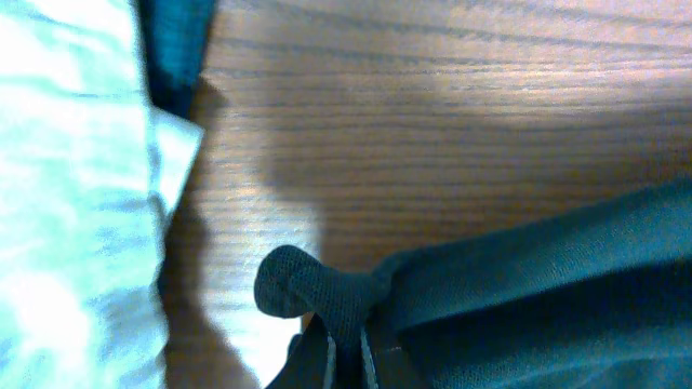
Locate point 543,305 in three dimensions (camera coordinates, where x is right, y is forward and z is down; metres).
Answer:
(0.079, 0.142, 0.045)

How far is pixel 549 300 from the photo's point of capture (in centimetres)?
14.3

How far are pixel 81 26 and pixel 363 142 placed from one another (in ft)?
0.356

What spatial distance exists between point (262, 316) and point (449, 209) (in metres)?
0.102

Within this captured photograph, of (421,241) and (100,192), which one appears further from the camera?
(421,241)

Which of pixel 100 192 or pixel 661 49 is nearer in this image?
pixel 100 192

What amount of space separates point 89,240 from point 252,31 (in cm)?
10.7

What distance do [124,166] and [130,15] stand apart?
0.051 metres

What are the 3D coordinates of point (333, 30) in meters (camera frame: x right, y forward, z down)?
(-0.007, 0.156, -0.073)

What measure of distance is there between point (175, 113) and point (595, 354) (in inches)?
7.75

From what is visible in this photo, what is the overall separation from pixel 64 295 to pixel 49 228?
20 millimetres

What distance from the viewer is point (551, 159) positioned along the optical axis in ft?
0.531

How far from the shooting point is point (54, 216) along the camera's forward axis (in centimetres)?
10.0

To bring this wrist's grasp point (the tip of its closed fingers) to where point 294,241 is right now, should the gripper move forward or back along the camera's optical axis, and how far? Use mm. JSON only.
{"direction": "forward", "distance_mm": 69}

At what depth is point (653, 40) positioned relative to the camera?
0.157 m

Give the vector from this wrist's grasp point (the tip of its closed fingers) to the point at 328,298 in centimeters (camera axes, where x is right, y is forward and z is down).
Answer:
(-0.4, -0.9, -0.8)

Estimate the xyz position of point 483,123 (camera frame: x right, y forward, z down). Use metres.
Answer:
(0.062, 0.160, -0.033)

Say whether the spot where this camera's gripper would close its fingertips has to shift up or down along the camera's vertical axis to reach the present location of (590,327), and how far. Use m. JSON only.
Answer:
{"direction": "down", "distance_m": 0.020}

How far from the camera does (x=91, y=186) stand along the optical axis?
0.351ft

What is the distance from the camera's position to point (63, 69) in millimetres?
105

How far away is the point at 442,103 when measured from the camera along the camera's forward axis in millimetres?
159

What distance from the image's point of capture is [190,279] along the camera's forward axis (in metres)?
0.166

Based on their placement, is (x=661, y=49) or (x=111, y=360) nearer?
(x=111, y=360)

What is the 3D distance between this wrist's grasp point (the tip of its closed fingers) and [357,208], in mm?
74

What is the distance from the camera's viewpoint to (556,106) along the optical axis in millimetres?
160
